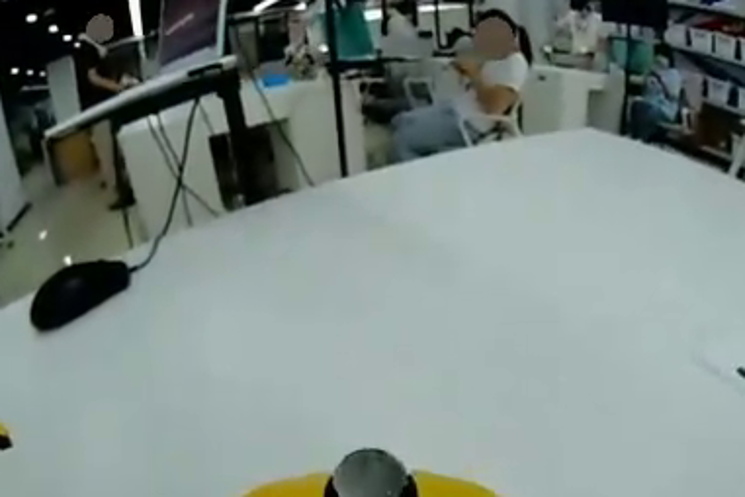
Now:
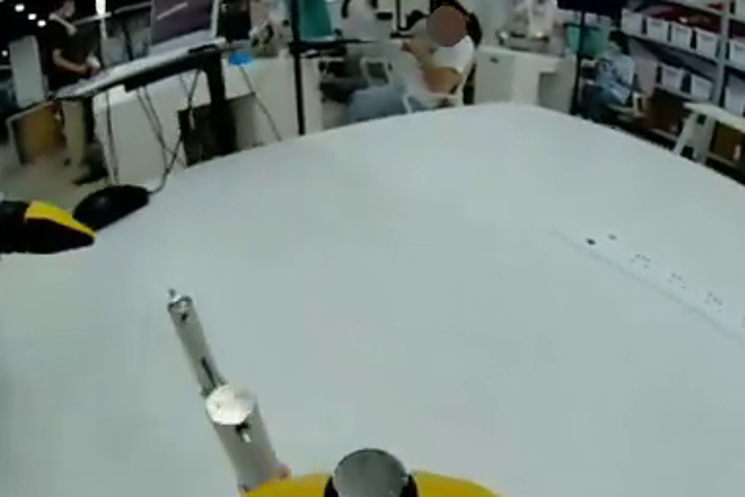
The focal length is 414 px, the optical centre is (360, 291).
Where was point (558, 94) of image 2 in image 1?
[607, 113]
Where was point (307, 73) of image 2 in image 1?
[348, 95]
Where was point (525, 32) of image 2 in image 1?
[568, 48]
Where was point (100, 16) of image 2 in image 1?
[138, 38]
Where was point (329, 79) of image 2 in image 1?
[371, 100]
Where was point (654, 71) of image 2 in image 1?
[700, 84]
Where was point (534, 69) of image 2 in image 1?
[583, 86]
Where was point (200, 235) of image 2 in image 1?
[179, 356]
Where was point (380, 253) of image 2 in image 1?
[452, 421]
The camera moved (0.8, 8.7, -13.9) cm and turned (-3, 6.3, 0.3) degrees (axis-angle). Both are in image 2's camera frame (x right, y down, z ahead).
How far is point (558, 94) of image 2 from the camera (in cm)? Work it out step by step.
In image 1: (607, 113)
Lens distortion: too large to triangulate
Depth by eye ≈ 326.4 cm
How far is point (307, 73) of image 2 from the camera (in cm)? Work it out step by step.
In image 1: (348, 95)
Lens distortion: too large to triangulate
Depth by eye ≈ 198.7 cm
